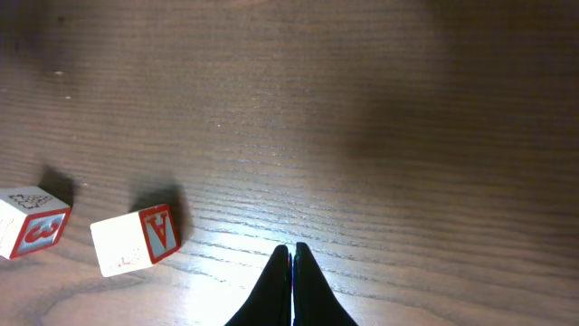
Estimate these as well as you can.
### In which direction and by how much should the end effector translate sideways to align with the block at x=34, y=214 in millimetres? Reply in plain English.
Approximately 146 millimeters left.

### In the approach direction, what's the distance between the fingertips and the block at x=34, y=214 in millimetres? Reply in plain English.
Still 68 millimeters.

